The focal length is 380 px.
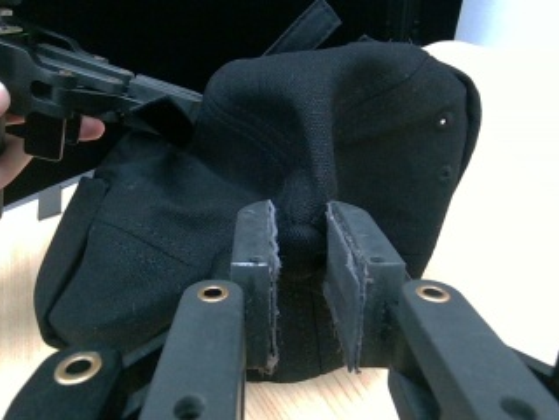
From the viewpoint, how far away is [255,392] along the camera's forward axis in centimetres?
19.5

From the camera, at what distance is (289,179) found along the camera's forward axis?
131 mm

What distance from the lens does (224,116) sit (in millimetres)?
158

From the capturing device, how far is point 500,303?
21.7cm

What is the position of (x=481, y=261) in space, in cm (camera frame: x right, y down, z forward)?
(12.5, 3.2, 24.0)

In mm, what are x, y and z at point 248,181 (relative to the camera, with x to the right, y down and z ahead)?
(-13, -12, 160)

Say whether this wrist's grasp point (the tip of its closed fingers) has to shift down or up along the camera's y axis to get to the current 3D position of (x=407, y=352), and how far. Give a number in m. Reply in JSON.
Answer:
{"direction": "down", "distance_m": 0.019}

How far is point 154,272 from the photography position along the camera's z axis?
0.148m

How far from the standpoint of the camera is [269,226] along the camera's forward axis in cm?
9.5

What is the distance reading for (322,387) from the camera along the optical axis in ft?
0.630

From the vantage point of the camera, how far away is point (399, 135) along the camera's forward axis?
140 mm

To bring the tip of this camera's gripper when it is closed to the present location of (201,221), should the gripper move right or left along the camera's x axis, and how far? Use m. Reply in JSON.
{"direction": "left", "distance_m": 0.037}

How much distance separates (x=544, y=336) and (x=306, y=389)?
126 millimetres

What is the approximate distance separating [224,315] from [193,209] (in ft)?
0.332

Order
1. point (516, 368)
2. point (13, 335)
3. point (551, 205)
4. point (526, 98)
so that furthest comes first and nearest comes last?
1. point (526, 98)
2. point (551, 205)
3. point (13, 335)
4. point (516, 368)

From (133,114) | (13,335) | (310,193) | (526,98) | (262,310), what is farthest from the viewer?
(526,98)

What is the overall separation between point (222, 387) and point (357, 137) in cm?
10.3

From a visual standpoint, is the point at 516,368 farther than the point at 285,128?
No

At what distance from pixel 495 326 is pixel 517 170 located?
148mm

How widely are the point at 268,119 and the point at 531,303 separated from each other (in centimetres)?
18.6

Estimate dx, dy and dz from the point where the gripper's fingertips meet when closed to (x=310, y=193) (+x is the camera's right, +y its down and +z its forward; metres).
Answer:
(0.004, -0.012, 0.006)

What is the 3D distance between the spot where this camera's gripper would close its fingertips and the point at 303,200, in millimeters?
12

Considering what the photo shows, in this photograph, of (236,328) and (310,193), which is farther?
(310,193)

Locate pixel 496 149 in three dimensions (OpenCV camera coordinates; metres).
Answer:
(0.182, -0.051, 0.323)

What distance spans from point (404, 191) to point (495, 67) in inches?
14.64

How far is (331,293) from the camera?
100 millimetres
